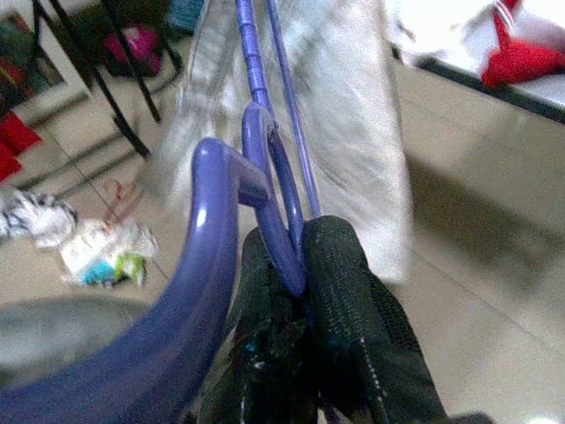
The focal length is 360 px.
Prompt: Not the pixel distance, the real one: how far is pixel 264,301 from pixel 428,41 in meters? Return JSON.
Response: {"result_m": 0.405}

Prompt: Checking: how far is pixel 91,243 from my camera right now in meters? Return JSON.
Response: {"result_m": 1.094}

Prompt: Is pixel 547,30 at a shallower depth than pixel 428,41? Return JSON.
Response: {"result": true}

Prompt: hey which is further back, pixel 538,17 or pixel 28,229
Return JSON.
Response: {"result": "pixel 28,229"}

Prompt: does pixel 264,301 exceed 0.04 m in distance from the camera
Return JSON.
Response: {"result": true}

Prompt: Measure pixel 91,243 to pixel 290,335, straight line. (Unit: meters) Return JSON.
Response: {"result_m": 1.194}

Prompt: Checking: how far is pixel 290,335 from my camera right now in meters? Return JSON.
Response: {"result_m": 0.061}

